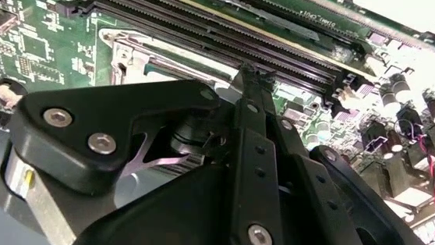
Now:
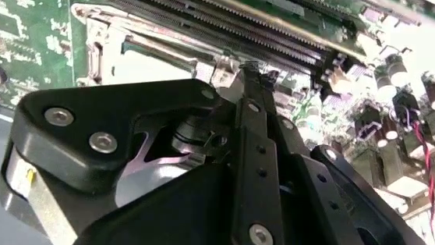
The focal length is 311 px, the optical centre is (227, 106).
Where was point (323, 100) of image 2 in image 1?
[333, 116]
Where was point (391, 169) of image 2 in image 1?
[397, 181]
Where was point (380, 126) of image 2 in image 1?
[385, 139]
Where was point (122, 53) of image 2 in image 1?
[145, 74]
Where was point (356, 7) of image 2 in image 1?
[363, 32]
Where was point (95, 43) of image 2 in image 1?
[119, 64]
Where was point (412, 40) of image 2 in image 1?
[414, 61]
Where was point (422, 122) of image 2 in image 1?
[425, 135]
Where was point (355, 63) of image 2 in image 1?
[363, 82]
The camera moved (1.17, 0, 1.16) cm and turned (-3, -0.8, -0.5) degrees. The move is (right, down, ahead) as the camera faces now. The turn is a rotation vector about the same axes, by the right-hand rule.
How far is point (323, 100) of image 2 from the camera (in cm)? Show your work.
Same point in image 1: (333, 116)
Lens distortion: small
Corrected for the turn = (333, 116) rotated by (3, 0.8, 0.5) degrees = (338, 101)
Shift in x = 338 − 323 = 15 px
Pixels from centre = 338 − 227 = 111 px
Depth = (focal length × move right − pixels from centre × move ahead) / shift = (311 × 1.17 − 111 × 1.16) / 15 = (363.87 − 128.76) / 15 = 235.11 / 15 = 15.7 cm
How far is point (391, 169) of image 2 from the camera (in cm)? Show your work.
Same point in image 1: (397, 181)
Lens distortion: small
Corrected for the turn = (397, 181) rotated by (3, 0.8, 0.5) degrees = (400, 166)
Shift in x = 400 − 391 = 9 px, too small to triangulate
Depth ≈ 17.5 cm
